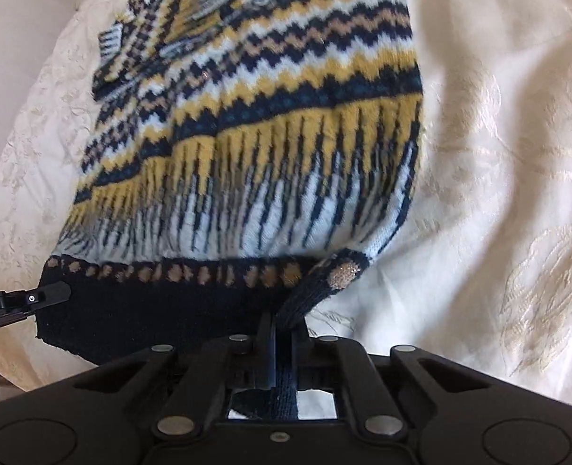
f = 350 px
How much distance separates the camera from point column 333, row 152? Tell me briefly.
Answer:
0.190 m or so.
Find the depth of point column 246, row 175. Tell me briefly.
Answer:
0.220 m, roughly.
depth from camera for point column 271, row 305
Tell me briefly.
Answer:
0.190 m.
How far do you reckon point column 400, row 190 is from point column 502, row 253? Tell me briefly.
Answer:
Approximately 0.059 m.
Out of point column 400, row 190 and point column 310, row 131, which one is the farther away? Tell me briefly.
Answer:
Point column 310, row 131 is the farther one.
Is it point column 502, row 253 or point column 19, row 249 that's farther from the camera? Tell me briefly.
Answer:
Point column 19, row 249 lies farther out.
